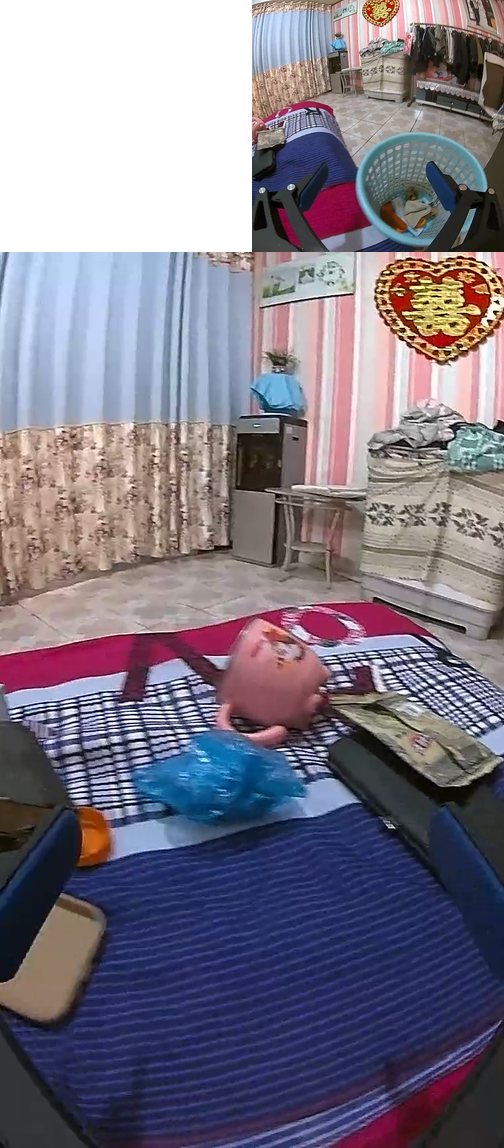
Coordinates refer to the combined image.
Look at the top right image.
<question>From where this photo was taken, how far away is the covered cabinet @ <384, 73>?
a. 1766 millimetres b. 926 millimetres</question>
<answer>a. 1766 millimetres</answer>
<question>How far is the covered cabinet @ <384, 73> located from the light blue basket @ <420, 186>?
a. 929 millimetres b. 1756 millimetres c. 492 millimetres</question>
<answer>b. 1756 millimetres</answer>
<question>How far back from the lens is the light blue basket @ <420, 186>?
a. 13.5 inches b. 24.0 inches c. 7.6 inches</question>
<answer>a. 13.5 inches</answer>
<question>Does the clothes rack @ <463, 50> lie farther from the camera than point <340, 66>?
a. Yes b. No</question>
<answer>b. No</answer>
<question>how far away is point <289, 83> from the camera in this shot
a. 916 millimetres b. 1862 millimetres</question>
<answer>b. 1862 millimetres</answer>
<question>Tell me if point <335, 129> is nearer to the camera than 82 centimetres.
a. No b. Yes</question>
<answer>b. Yes</answer>
